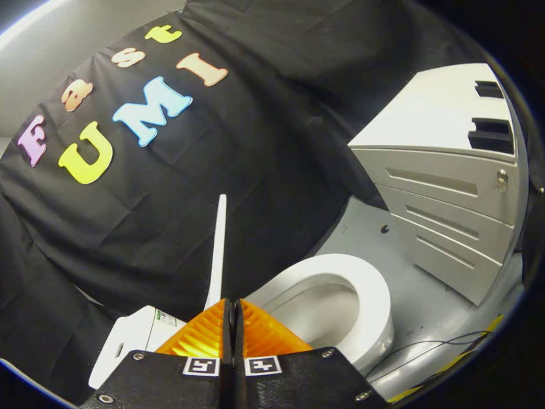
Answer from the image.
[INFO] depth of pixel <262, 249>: 1.169 m
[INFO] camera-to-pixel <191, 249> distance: 1.018 m
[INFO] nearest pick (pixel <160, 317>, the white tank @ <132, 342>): The white tank @ <132, 342>
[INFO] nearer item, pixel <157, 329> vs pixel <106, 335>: Pixel <157, 329>
